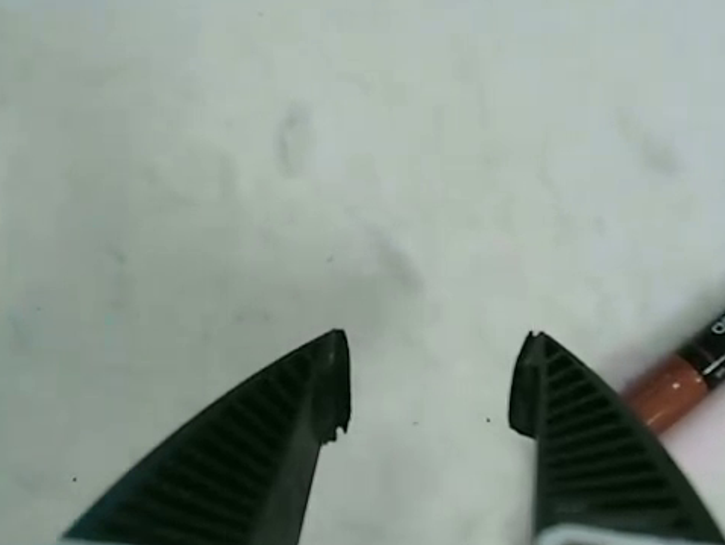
Which is closer to where the photo was taken from, the spot at pixel 426,172 or the spot at pixel 551,477?
The spot at pixel 551,477
Work out how far the spot at pixel 119,419 is from the camera's viewpoint. [m]
0.186 m
Distance from camera: which is greater, the spot at pixel 590,266 or the spot at pixel 260,409?
The spot at pixel 590,266
Give me the depth of the spot at pixel 375,266. [m]
0.180 m
Can you tell how far the spot at pixel 470,355 is from the camera? [m]
0.176 m
If I drew a straight line from the spot at pixel 470,355 to the spot at pixel 426,172, how long would it be? [m]
0.049 m
How far do you reckon the spot at pixel 551,477 is from the spot at pixel 375,266? [m]
0.095 m
